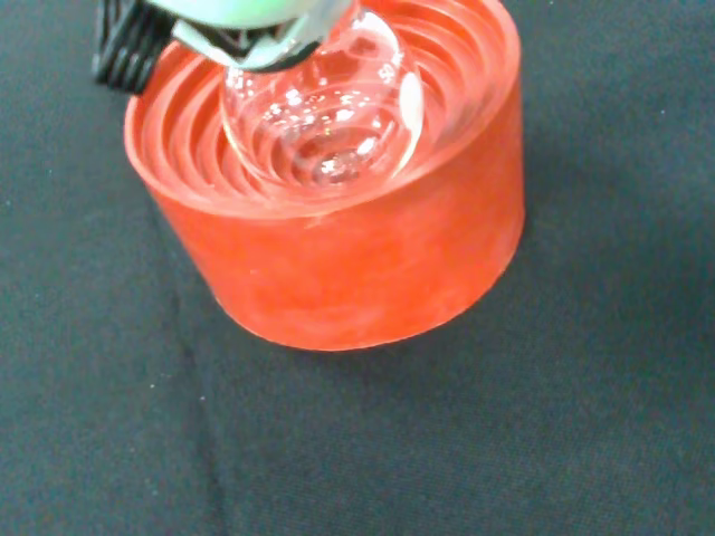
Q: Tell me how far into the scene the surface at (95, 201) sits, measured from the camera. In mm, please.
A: 228
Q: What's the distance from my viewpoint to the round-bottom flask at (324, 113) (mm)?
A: 158
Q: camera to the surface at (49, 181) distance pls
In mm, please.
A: 241
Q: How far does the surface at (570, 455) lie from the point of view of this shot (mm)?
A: 142
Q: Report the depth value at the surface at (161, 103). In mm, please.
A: 174
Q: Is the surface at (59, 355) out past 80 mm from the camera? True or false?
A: true
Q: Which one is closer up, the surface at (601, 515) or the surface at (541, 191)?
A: surface at (601, 515)
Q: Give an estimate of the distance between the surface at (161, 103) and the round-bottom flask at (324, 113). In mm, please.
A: 45
